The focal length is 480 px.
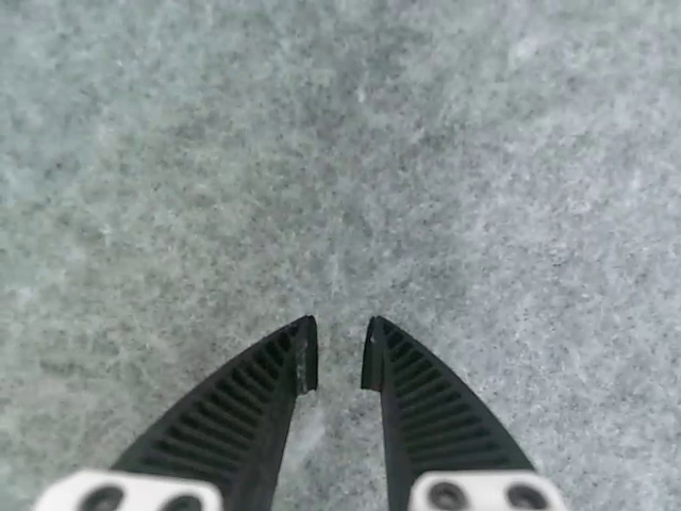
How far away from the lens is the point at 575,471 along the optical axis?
0.14 metres

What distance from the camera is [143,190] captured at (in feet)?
0.41

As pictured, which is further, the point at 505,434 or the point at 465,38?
the point at 465,38

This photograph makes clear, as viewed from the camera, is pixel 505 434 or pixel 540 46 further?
pixel 540 46

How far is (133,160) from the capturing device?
124 mm

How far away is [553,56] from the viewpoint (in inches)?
4.99

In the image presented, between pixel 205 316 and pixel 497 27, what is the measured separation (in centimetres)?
10.7

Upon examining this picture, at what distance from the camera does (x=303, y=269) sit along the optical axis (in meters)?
0.13

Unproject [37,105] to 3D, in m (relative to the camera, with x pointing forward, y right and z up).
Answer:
(0.122, -0.075, 0.036)

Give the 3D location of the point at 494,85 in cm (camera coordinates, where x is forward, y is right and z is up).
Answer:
(12.7, 4.2, 4.3)

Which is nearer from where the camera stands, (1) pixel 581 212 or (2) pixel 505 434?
(2) pixel 505 434

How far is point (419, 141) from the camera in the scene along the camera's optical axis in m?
0.13

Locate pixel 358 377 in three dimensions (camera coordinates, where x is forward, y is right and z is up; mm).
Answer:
(132, 6, -35)

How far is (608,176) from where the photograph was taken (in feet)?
0.43

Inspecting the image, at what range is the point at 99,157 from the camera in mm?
124

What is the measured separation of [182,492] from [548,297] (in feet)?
0.34

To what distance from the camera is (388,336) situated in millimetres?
114

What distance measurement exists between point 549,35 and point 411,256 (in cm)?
6.7

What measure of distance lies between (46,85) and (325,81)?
7.0cm

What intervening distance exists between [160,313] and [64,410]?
0.119 ft

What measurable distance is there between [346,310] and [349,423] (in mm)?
31
